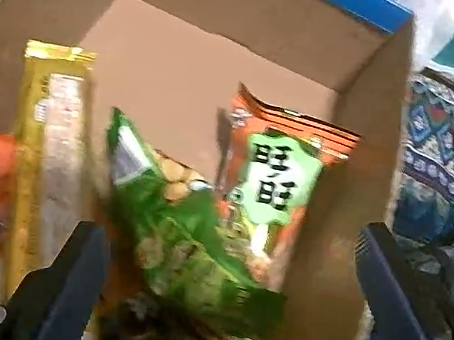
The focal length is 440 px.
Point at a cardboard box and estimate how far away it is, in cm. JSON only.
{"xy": [190, 6], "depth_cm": 35.6}
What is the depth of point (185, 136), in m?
0.318
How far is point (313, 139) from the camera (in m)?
0.268
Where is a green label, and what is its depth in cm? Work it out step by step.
Location: (282, 171)
Edge pixels: (275, 224), (287, 136)
Size in the image = sqrt((287 - 275)**2 + (224 - 136)**2) = 89 px
Actual size ~ 5.4 cm
Distance = focal length * actual size / size in the image = 440 * 5.4 / 89 = 26.7 cm
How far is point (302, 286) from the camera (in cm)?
24.5
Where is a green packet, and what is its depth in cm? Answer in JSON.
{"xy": [186, 264], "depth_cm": 18.7}
